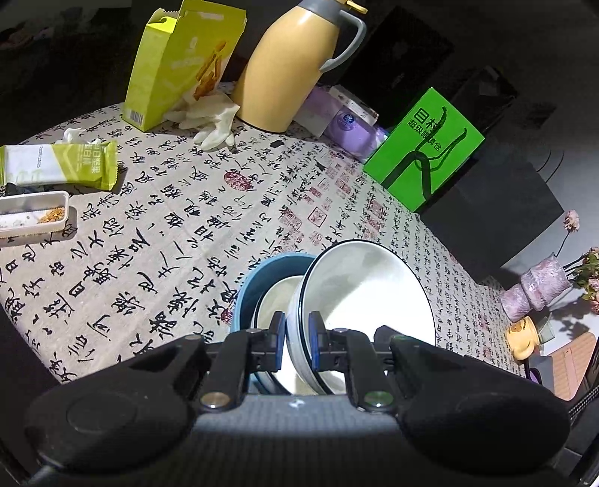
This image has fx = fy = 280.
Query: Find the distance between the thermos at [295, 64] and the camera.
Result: 42.0 centimetres.
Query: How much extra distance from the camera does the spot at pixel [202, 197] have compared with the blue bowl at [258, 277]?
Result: 11.6 centimetres.
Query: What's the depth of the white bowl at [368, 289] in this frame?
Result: 21.4 centimetres.
